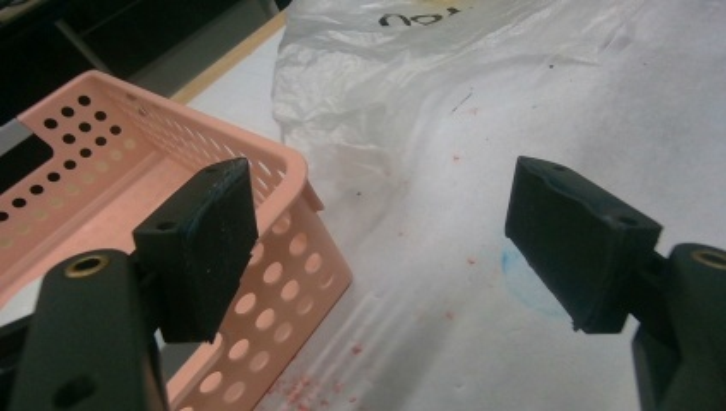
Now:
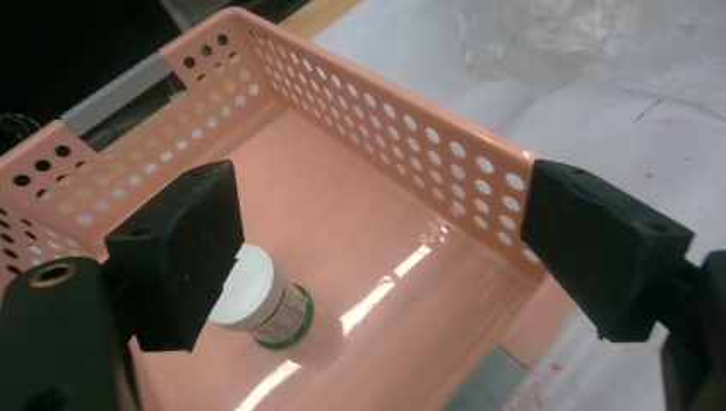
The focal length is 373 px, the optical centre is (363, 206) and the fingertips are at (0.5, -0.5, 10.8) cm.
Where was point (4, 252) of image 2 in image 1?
out of view
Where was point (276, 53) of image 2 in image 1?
[141, 111]
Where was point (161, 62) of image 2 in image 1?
[19, 126]
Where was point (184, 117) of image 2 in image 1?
[54, 176]
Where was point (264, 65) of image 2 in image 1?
[134, 122]
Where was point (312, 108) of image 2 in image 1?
[183, 158]
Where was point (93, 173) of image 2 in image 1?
out of view
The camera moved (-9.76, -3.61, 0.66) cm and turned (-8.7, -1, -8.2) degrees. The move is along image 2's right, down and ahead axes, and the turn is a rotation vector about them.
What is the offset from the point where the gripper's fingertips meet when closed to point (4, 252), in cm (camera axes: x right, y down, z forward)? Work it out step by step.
Same point in image 1: out of view, so can't triangulate
Depth by eye ~ 21.1 cm
Right of the camera ~ -20.5 cm
Down from the camera ~ 2.6 cm
Offset = (right, down, depth) - fingertips = (-20.5, 2.6, 21.1) - (0.5, -0.5, 10.8) = (-21.0, 3.1, 10.3) cm
Between the fingers? no
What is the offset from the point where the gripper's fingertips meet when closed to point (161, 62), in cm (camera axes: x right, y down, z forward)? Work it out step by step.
Same point in image 1: (19, 126)
Lens distortion: small
With the camera's turn undone = (19, 126) rotated by (8.7, 1, 8.2) degrees = (32, 15)
Shift in x = 32 - 161 = -129 px
Pixels from centre = 32 - 363 = -331 px
Depth = (focal length * move right - pixels from centre * move ahead) / shift = (373 * (-9.76) - (-331) * 0.66) / (-129) = (-3640.48 - (-218.46)) / (-129) = -3422.02 / (-129) = 26.5 cm
Right of the camera ~ -14.5 cm
Down from the camera ~ -10.3 cm
Offset = (right, down, depth) - fingertips = (-14.5, -10.3, 26.5) - (0.5, -0.5, 10.8) = (-15.0, -9.8, 15.7) cm
Between the fingers? no
